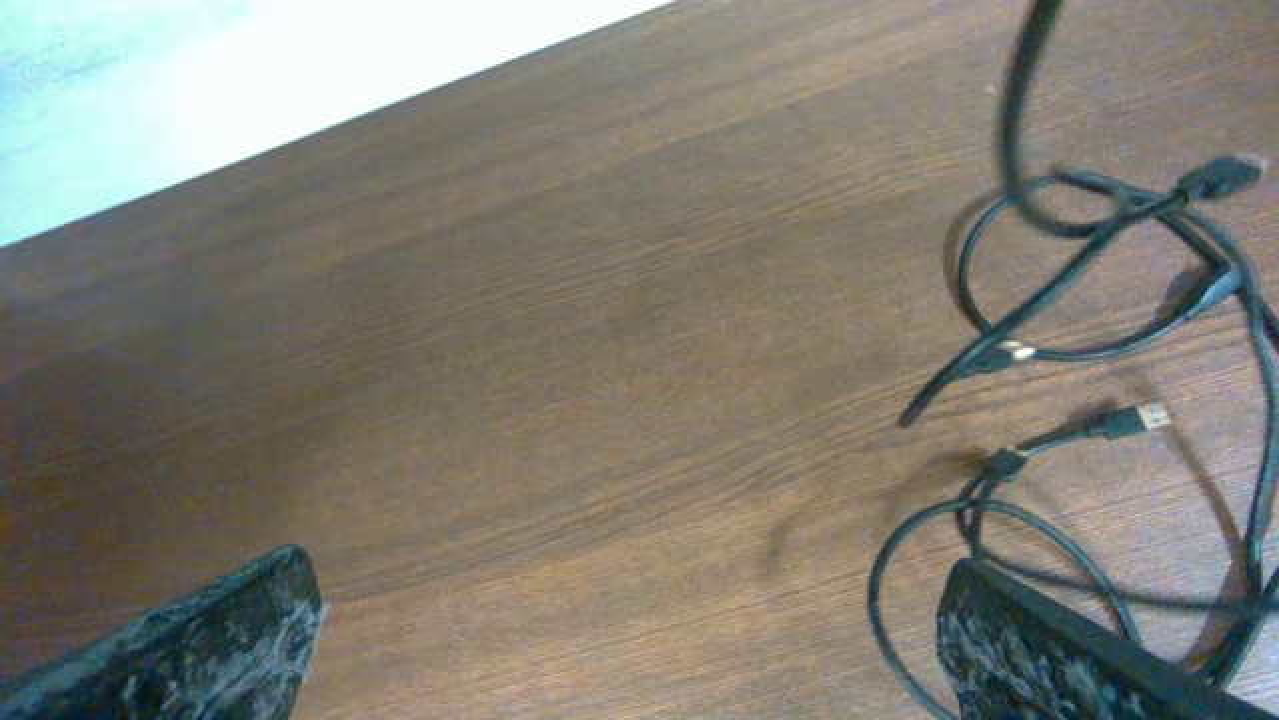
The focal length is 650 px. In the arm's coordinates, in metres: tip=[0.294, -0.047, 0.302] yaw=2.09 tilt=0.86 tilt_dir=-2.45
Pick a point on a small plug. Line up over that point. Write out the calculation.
Small plug: pixel (1140, 419)
Where the gripper would land: (742, 617)
Error right in the picture ~ 0.237 m
Error up in the picture ~ 0.109 m
Picture right, in the arm's axes = (cos(yaw), sin(yaw)) = (cos(2.09), sin(2.09)) = (-0.496, 0.868)
Picture up, in the arm's axes = (-sin(yaw), cos(yaw)) = (-0.868, -0.496)
Move = error right * picture right + error up * picture up = 0.237 * (-0.496, 0.868) + 0.109 * (-0.868, -0.496) = (-0.212, 0.152) m
Target = tip + move = (0.294, -0.047) + (-0.212, 0.152) = (0.082, 0.105) m
Length of the move = sqrt((-0.212)**2 + 0.152**2) = 0.261 m
Already lined up (within 0.02 m)? 0.261 >= 0.02, so no
